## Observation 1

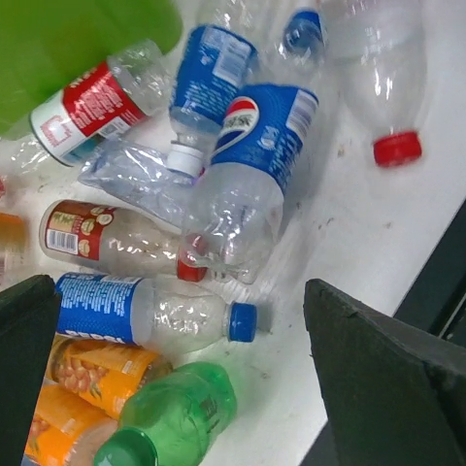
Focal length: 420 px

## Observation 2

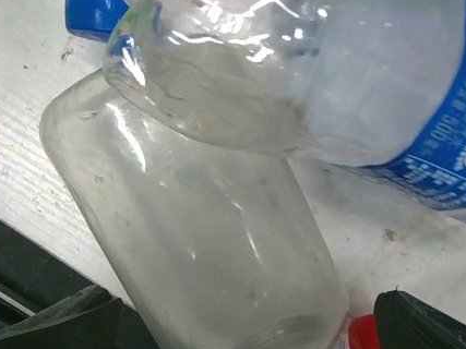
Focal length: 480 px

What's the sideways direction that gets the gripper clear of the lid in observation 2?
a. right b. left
b. left
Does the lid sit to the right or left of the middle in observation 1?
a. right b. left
a. right
